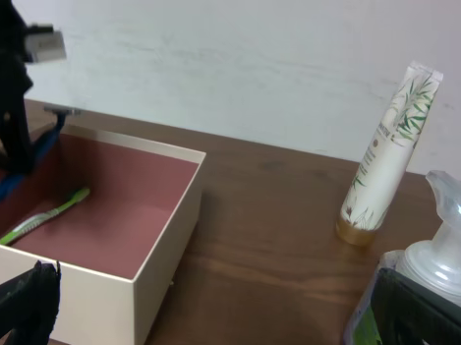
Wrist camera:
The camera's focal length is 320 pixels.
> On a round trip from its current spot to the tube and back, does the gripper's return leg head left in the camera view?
Yes
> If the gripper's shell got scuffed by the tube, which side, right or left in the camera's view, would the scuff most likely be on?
Right
